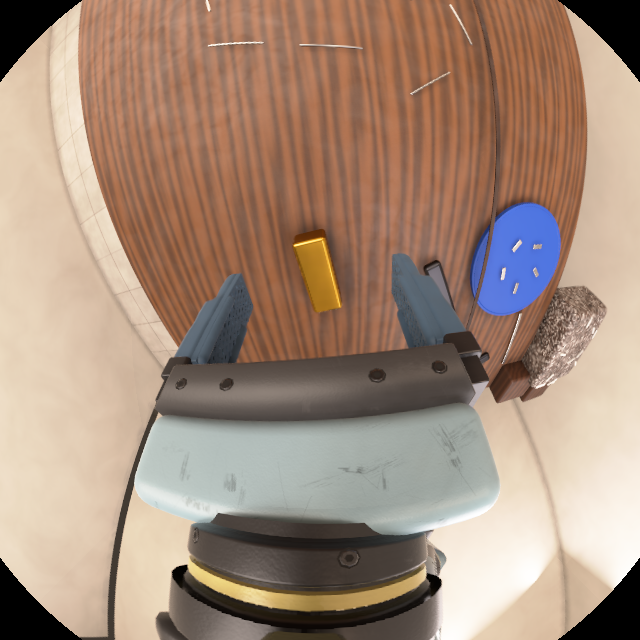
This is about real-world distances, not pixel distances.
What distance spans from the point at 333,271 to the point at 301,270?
1.89 inches

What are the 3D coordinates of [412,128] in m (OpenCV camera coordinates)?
(0.131, -0.271, 0.247)

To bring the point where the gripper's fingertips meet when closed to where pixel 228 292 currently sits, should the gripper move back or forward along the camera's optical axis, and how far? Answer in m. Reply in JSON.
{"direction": "back", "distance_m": 0.022}

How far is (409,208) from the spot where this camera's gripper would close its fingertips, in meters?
0.270

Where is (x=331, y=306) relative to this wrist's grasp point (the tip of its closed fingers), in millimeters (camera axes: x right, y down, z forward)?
(20, 3, 243)

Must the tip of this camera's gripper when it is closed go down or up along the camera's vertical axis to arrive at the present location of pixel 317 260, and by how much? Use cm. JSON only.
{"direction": "up", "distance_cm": 6.1}

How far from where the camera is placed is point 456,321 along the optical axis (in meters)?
0.085

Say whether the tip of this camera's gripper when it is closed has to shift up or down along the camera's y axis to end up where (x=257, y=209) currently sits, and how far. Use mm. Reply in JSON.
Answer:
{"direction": "up", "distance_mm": 144}

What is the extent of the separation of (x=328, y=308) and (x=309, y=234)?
12.5 cm

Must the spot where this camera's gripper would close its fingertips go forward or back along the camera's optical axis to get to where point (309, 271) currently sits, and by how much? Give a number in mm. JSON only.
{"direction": "forward", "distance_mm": 202}

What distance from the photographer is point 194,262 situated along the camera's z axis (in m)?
0.386

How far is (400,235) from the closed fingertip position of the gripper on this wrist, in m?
0.269

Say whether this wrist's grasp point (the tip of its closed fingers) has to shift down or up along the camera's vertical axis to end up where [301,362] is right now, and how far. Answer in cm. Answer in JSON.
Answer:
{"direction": "down", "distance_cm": 3.7}

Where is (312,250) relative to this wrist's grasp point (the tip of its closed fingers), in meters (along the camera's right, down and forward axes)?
(-0.009, -0.074, 0.180)

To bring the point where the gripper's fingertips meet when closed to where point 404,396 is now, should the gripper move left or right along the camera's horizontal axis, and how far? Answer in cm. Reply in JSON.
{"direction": "right", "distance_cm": 2.2}

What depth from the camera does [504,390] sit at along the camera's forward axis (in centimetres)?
57.1

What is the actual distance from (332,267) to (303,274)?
0.147 feet

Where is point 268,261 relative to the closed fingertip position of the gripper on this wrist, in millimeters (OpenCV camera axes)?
(-85, -74, 238)

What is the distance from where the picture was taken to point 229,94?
21.2 cm

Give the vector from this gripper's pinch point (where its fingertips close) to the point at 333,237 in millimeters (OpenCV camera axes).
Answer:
(23, -105, 212)
